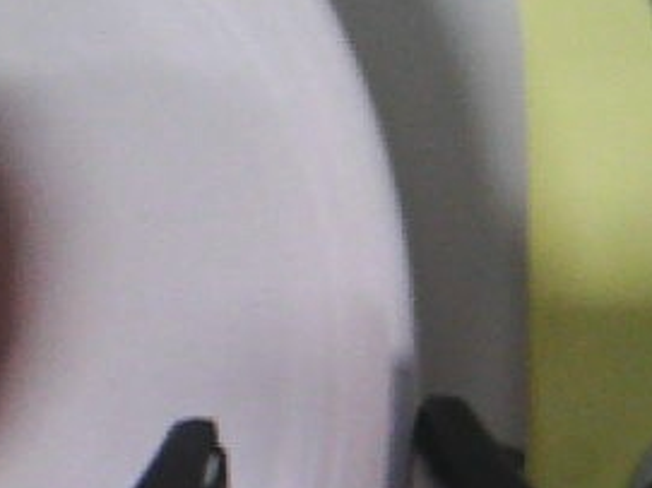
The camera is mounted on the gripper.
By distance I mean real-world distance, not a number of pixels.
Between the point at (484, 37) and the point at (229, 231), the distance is 4.7 centimeters.
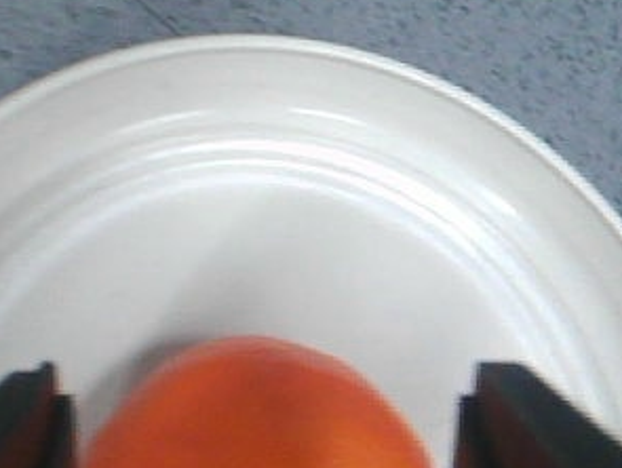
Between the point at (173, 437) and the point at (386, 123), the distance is 9.7 centimeters.
